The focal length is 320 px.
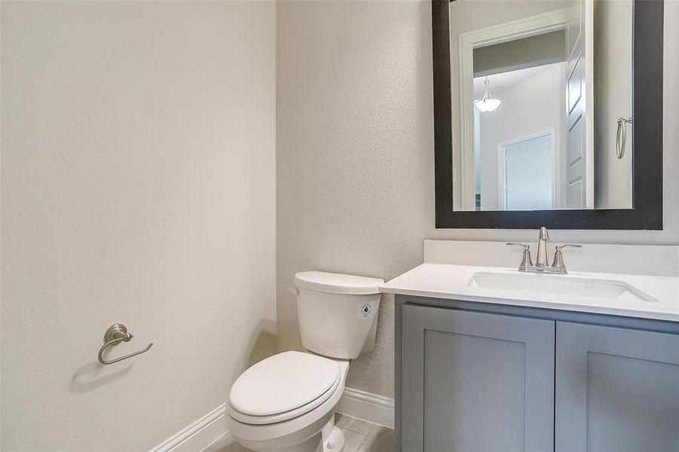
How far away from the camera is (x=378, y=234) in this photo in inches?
60.9

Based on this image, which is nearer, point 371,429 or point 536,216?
point 536,216

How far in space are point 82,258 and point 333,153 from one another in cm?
111

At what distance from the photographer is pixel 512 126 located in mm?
1282

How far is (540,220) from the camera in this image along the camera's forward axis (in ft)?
4.05

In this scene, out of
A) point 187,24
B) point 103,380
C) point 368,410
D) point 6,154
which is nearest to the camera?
point 6,154

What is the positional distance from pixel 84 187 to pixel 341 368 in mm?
1133

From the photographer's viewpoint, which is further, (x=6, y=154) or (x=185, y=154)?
(x=185, y=154)

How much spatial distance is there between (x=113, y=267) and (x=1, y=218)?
31 cm

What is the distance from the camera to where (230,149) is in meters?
1.53

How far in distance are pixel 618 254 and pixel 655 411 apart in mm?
570

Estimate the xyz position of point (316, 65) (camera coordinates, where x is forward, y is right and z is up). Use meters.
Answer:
(1.69, -0.12, 0.84)

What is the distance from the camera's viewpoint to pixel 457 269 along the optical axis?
128cm

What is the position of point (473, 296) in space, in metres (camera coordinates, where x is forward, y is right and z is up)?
(0.86, 0.36, -0.19)

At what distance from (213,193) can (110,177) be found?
0.43m

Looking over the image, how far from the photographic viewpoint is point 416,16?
145 cm

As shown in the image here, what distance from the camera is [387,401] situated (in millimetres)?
1546

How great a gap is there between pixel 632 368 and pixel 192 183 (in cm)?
151

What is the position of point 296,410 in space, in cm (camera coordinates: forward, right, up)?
(102, -14, -58)

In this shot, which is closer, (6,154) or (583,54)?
(6,154)

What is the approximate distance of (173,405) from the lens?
4.21 ft

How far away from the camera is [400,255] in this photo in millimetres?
1503

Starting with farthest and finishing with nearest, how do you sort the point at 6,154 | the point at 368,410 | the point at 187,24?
1. the point at 368,410
2. the point at 187,24
3. the point at 6,154
